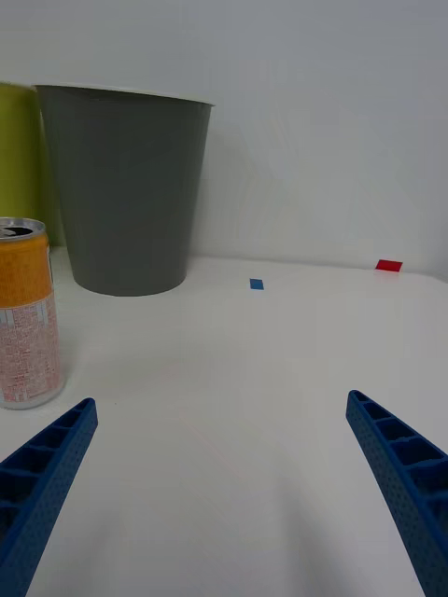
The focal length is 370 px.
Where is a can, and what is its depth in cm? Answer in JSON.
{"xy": [25, 313], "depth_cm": 24.0}
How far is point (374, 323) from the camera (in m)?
0.458
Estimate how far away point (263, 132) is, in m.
0.543
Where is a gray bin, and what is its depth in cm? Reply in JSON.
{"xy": [128, 186], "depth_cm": 39.4}
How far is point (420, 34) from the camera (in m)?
0.487
